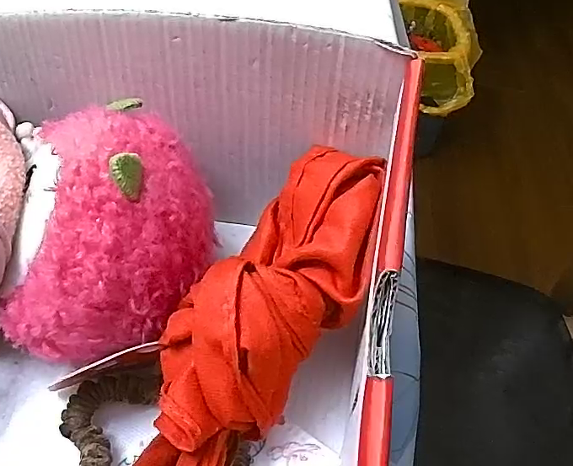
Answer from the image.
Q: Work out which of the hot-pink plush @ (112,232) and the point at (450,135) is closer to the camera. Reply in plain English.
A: Measured from the camera, the closer of the hot-pink plush @ (112,232) and the point at (450,135) is the hot-pink plush @ (112,232).
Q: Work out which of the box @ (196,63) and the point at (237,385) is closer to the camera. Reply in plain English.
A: Measured from the camera, the closer of the box @ (196,63) and the point at (237,385) is the point at (237,385).
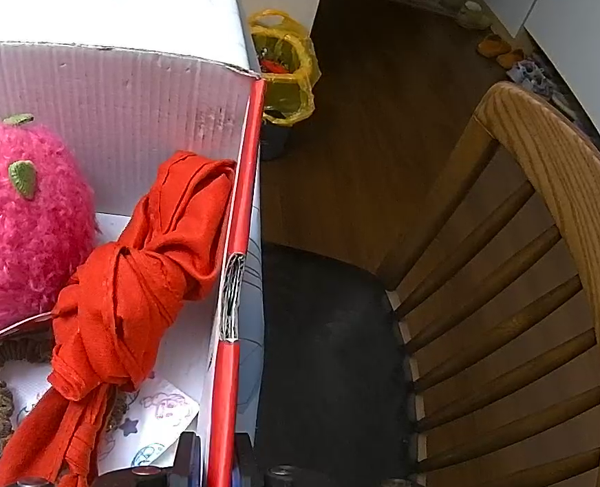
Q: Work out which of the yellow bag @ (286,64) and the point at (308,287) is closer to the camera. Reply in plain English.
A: Measured from the camera, the closer of the yellow bag @ (286,64) and the point at (308,287) is the point at (308,287).
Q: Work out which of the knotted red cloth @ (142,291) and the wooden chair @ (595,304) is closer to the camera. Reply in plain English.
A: Measured from the camera, the closer of the knotted red cloth @ (142,291) and the wooden chair @ (595,304) is the knotted red cloth.
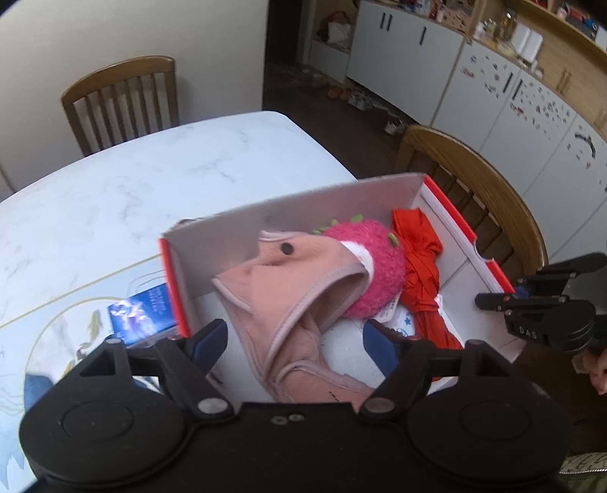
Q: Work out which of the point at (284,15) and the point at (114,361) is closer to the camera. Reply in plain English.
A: Measured from the camera, the closer of the point at (284,15) and the point at (114,361) is the point at (114,361).
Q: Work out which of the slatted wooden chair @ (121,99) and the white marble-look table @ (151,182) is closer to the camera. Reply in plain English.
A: Measured from the camera, the closer of the slatted wooden chair @ (121,99) and the white marble-look table @ (151,182) is the white marble-look table.
